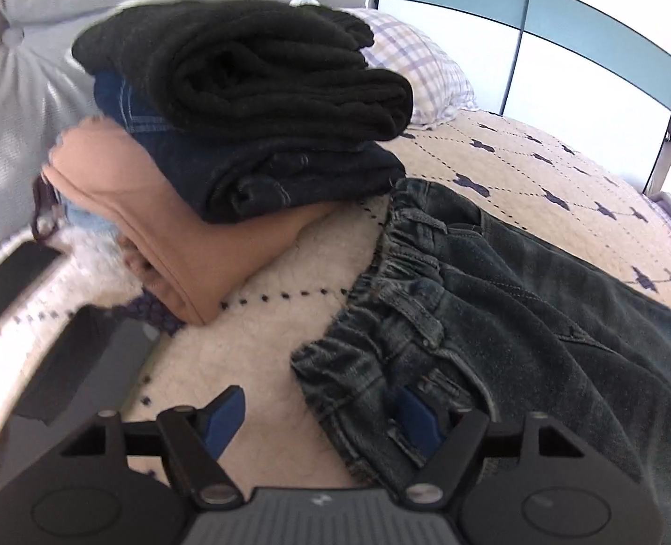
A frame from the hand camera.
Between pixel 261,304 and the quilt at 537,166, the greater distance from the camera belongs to the quilt at 537,166.
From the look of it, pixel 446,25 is 136.1 cm from the camera.
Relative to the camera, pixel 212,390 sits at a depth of 17.0 cm.
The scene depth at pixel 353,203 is 35.6 cm.
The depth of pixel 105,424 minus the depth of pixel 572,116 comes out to -122.1 cm.
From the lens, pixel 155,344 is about 18.2 cm away.
